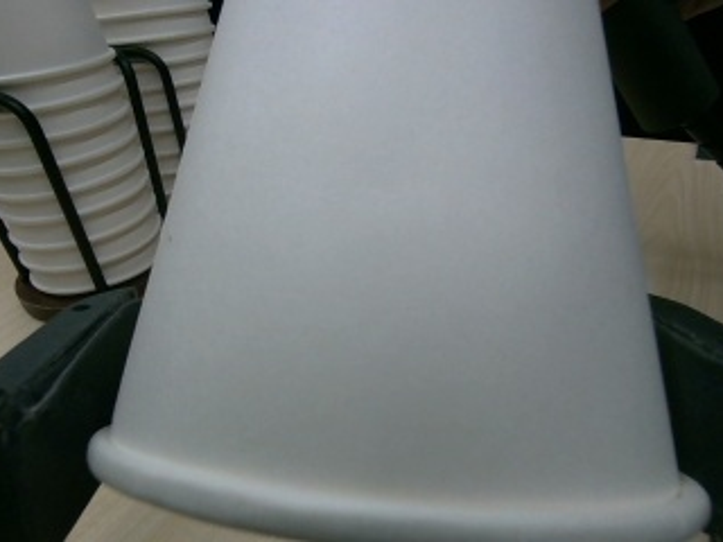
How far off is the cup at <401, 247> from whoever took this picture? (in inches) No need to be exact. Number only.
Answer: 2
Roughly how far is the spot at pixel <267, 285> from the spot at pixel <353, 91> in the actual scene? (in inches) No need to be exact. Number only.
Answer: 1
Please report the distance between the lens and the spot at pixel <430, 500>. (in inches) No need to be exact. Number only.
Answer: 2
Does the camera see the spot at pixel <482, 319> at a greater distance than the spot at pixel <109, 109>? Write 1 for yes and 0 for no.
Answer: 0
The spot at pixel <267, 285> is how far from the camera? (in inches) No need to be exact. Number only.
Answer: 2
